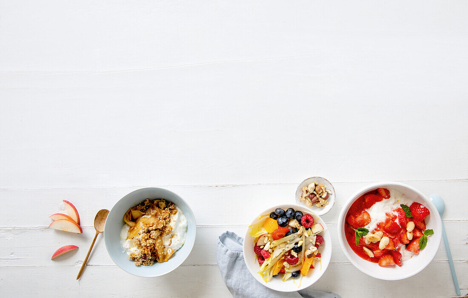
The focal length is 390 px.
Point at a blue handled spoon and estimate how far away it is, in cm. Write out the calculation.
Location: (444, 236)
Endpoints: (435, 194), (458, 294)
Apparent size = sqrt((458 - 435)**2 + (294 - 194)**2) = 103 px
Actual size ~ 17.5 cm
Depth = focal length * actual size / apparent size = 390 * 17.5 / 103 = 66.3 cm
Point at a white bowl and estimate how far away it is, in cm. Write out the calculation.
Location: (407, 264)
Endpoints: (345, 255), (440, 219)
Apparent size = sqrt((440 - 345)**2 + (255 - 219)**2) = 102 px
Actual size ~ 15.4 cm
Depth = focal length * actual size / apparent size = 390 * 15.4 / 102 = 58.9 cm
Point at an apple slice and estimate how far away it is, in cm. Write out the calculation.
Location: (66, 226)
Endpoints: (50, 223), (82, 230)
Apparent size = sqrt((82 - 50)**2 + (230 - 223)**2) = 33 px
Actual size ~ 5.7 cm
Depth = focal length * actual size / apparent size = 390 * 5.7 / 33 = 67.4 cm
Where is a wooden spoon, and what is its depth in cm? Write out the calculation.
Location: (98, 229)
Endpoints: (77, 279), (105, 209)
Apparent size = sqrt((105 - 77)**2 + (279 - 209)**2) = 75 px
Actual size ~ 13.2 cm
Depth = focal length * actual size / apparent size = 390 * 13.2 / 75 = 68.6 cm
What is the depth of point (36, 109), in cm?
70.9
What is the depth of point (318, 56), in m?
0.690
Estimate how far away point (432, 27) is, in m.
0.689
